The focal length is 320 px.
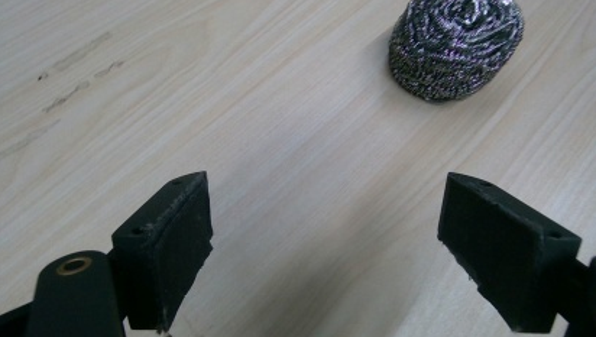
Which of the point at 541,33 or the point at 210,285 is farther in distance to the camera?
the point at 541,33

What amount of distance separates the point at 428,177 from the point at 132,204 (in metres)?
0.15

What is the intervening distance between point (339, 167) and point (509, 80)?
0.377 ft

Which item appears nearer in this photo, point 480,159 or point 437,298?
point 437,298

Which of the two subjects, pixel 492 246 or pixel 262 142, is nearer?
pixel 492 246

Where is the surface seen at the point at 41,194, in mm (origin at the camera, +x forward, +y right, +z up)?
(160, -132, -13)

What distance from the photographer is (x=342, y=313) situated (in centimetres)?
13.7

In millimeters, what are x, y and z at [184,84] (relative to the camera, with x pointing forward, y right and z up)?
(184, -67, 49)

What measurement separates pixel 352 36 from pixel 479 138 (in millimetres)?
96

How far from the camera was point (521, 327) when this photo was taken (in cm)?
6.9

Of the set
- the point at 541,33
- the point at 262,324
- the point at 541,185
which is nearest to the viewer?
the point at 262,324

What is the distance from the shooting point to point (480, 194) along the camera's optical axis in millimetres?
80

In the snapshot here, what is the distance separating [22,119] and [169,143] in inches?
3.51

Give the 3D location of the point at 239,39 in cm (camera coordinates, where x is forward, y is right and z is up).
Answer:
(19.6, -3.7, 8.0)

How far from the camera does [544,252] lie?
64 mm

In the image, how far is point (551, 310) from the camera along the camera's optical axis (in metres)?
0.07

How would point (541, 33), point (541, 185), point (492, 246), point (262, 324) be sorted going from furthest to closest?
point (541, 33)
point (541, 185)
point (262, 324)
point (492, 246)

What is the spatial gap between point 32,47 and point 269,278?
0.681 feet

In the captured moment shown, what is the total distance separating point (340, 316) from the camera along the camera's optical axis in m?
0.14

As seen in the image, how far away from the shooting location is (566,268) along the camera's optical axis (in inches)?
2.54

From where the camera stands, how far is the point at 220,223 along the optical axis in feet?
0.50

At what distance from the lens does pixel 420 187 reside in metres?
0.16

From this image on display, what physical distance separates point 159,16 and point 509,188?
0.23 m
